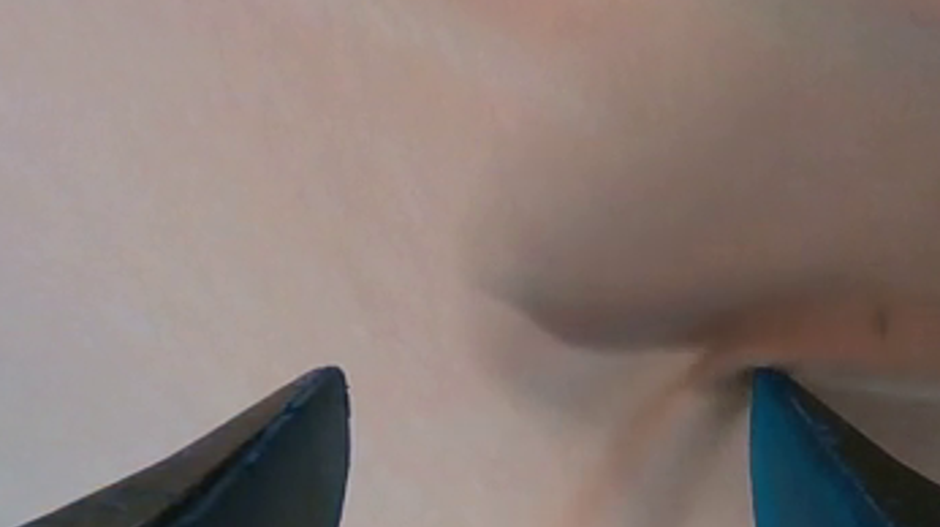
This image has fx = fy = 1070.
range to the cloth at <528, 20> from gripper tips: 5.1 cm.
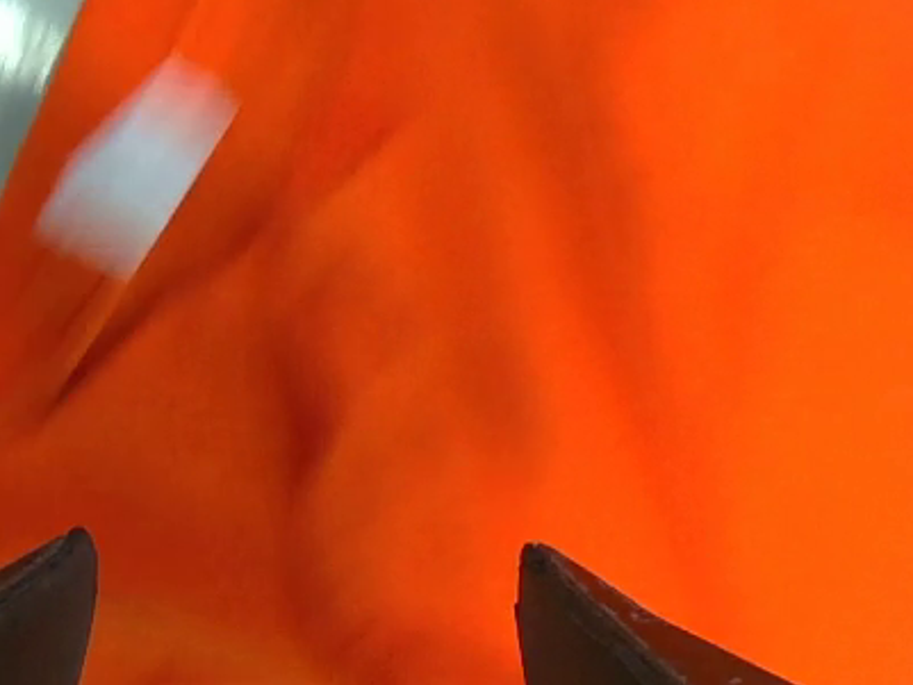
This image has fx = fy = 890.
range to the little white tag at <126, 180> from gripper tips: 9.3 cm.
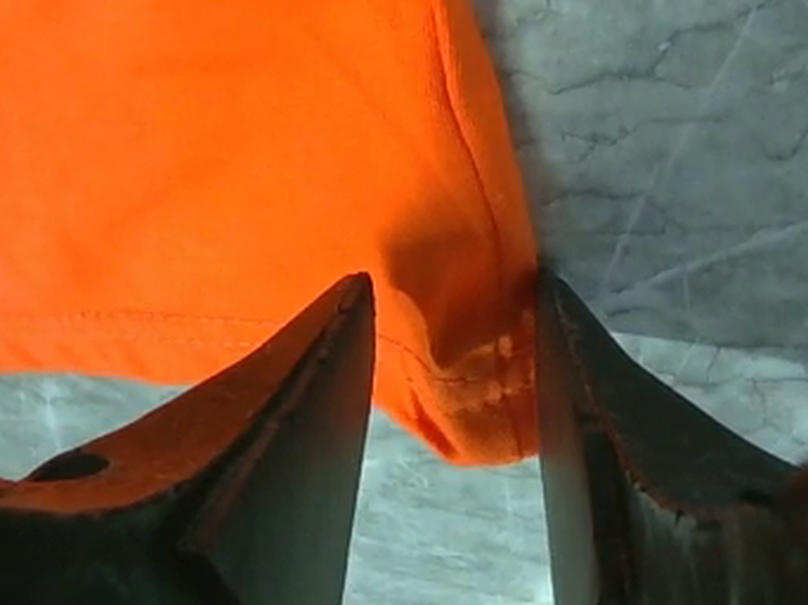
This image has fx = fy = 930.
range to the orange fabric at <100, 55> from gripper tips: 6.8 cm.
